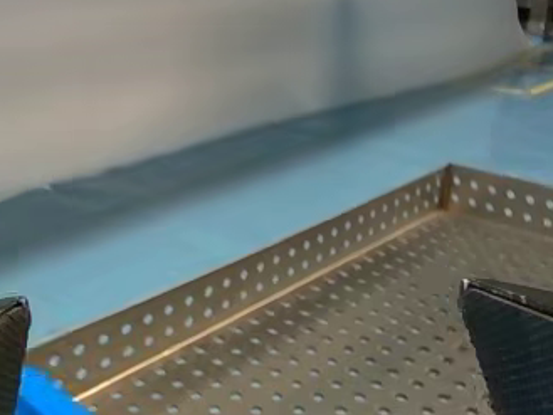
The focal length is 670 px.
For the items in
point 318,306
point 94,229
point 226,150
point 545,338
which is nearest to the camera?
point 545,338

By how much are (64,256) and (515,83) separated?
0.76m

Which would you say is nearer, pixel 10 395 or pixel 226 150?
pixel 10 395

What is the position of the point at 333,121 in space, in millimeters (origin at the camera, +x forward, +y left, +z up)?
(819, -66, 102)

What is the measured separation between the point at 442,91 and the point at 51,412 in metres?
0.83

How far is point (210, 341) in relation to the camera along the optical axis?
0.38 m

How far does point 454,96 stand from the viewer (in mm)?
934

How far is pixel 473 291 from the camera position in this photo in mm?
108

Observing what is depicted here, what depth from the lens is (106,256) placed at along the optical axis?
487mm

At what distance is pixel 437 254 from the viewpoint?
0.49 m

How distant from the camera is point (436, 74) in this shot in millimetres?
1030

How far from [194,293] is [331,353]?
0.08 meters

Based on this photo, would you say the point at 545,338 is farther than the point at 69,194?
No

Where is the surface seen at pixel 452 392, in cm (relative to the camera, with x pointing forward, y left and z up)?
(35.0, -8.8, -9.3)

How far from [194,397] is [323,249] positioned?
0.518 ft

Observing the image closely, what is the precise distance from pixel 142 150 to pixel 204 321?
33.4cm

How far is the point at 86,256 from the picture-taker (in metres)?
0.49

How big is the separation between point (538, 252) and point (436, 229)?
0.07m

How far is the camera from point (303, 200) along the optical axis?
1.937 ft

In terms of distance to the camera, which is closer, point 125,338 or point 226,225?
point 125,338

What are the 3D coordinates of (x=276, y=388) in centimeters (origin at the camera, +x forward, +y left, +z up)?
(34.4, 0.0, -9.3)

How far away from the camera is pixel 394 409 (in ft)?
1.10

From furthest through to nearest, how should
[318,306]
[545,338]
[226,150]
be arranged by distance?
[226,150] > [318,306] > [545,338]
